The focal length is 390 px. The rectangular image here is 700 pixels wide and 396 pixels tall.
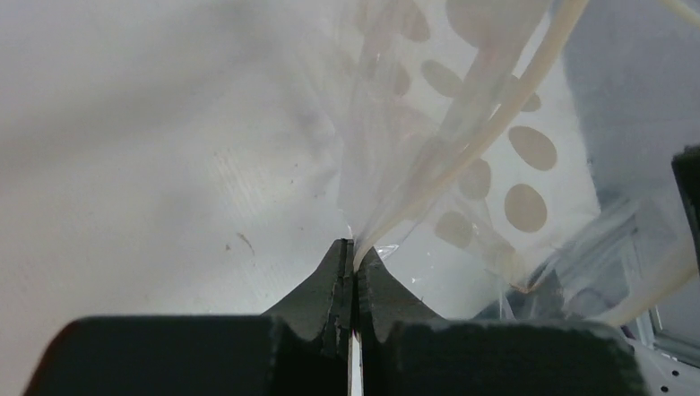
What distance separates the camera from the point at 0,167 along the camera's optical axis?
0.976ft

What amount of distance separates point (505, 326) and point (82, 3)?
1.306 ft

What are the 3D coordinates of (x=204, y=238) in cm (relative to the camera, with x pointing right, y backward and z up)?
(-13.4, -35.8, -3.7)

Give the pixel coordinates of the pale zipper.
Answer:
(477,137)

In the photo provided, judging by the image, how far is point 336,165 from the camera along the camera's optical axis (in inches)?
16.17

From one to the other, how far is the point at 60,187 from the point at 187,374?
0.357 m

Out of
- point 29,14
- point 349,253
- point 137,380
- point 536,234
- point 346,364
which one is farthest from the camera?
point 536,234

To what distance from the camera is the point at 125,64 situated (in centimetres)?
32.9

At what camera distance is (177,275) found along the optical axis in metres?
0.349

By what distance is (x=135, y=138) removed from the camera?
33.3 cm

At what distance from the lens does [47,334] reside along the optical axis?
31.3 centimetres

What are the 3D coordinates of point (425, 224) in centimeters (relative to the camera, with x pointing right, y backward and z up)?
(9.0, -47.9, -3.3)

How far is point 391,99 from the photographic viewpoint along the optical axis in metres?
0.442

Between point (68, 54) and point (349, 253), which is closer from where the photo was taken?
point (349, 253)

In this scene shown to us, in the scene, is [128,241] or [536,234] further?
[536,234]

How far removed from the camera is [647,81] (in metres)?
0.535

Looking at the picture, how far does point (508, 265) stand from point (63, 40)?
21.09 inches

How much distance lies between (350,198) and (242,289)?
0.142 metres
